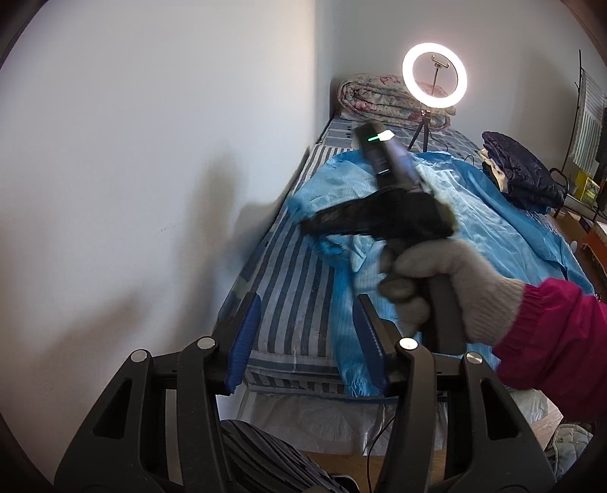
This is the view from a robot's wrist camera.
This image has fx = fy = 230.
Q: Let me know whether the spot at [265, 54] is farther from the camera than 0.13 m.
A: Yes.
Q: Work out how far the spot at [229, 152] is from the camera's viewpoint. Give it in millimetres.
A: 291
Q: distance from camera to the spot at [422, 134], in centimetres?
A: 125
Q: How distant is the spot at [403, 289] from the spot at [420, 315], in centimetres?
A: 3
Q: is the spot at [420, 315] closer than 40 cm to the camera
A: Yes.
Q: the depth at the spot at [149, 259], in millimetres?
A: 171
